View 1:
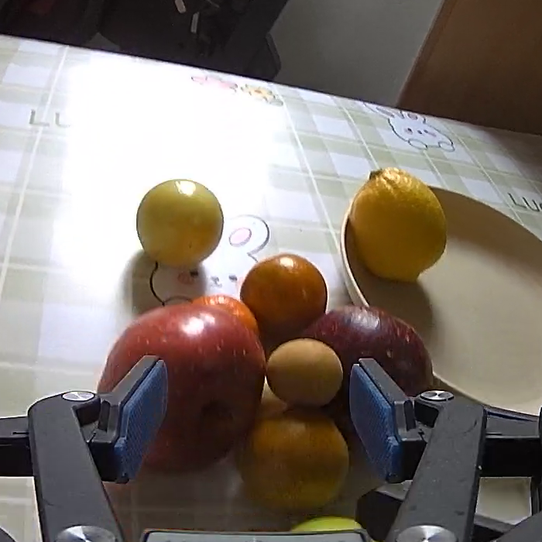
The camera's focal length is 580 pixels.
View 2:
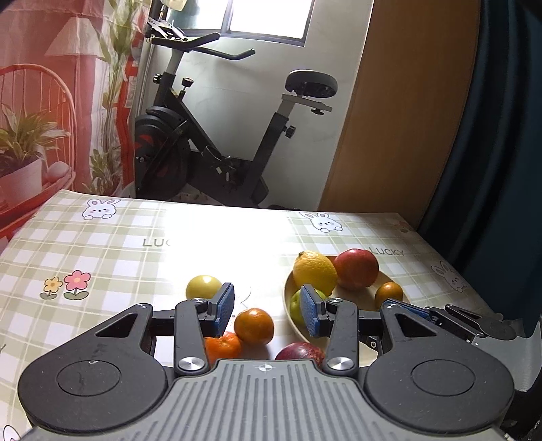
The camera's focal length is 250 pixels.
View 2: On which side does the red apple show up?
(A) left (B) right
B
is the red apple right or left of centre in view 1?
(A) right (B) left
B
